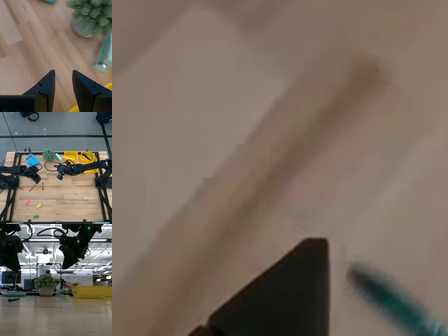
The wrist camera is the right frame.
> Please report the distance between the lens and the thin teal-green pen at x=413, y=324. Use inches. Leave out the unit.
8.6
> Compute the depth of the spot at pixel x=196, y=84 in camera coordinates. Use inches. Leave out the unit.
8.6
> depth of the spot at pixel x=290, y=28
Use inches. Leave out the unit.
8.9
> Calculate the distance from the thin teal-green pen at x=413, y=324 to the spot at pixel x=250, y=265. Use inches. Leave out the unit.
2.3
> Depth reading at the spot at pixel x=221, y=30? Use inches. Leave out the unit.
8.7
